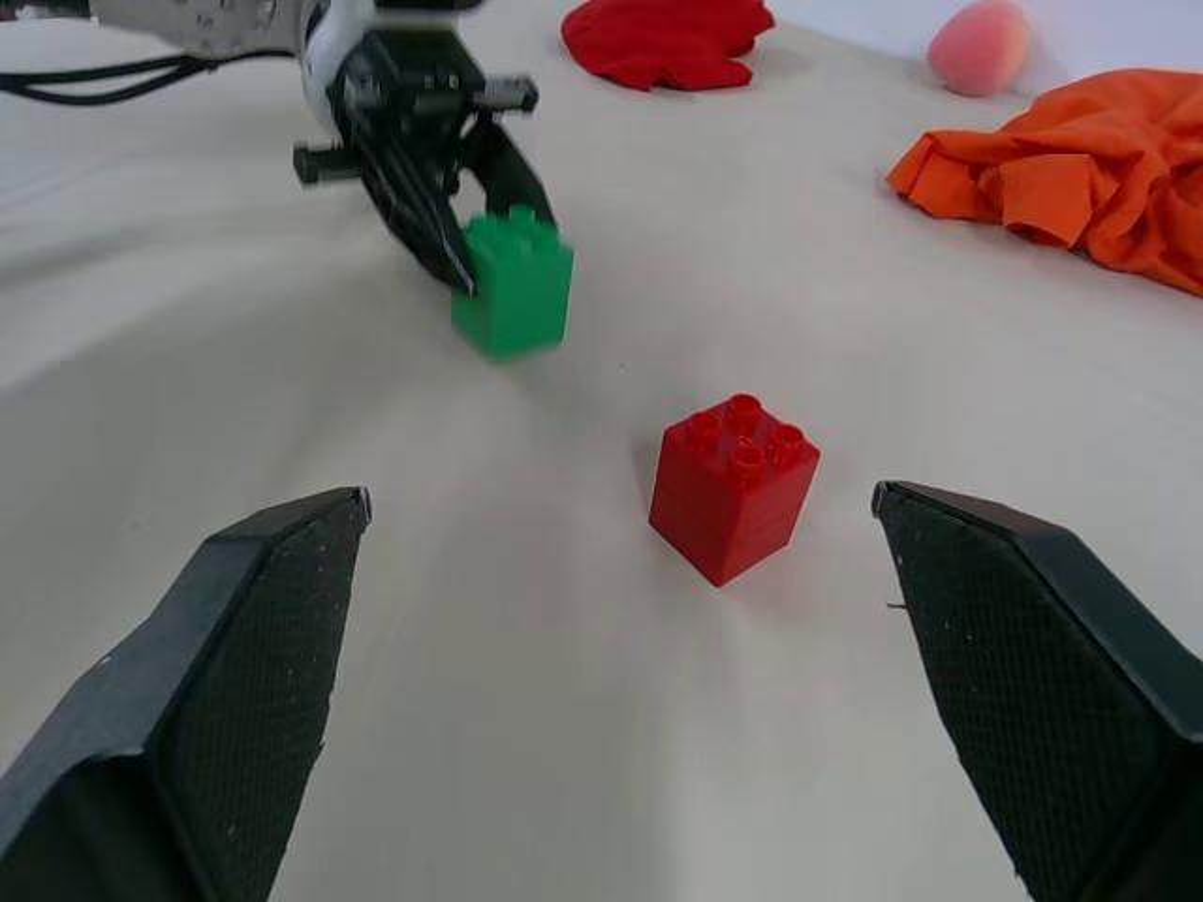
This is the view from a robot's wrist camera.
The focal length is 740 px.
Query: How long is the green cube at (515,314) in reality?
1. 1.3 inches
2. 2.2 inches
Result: 2
